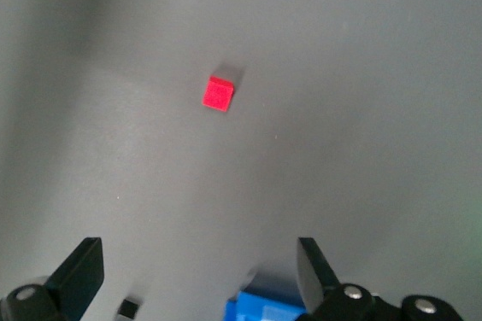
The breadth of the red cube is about 3.8 centimeters.
